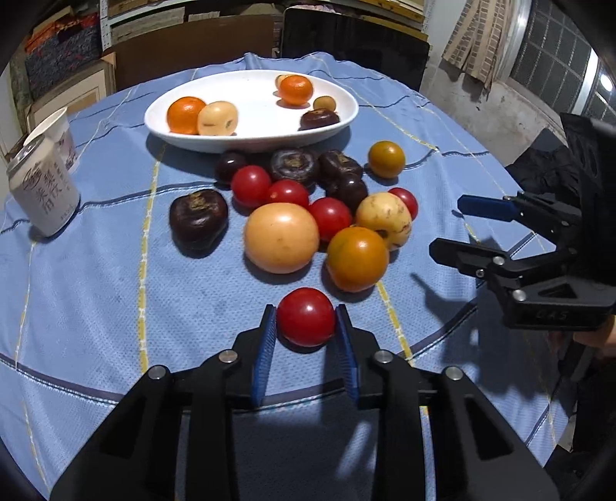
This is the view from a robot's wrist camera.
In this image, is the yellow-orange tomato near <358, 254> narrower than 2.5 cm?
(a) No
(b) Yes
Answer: a
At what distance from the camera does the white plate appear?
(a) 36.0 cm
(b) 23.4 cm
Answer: b
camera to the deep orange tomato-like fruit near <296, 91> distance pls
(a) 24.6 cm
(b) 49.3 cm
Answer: a
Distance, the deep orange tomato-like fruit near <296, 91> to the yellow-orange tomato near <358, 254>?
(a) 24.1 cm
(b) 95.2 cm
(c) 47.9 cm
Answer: a
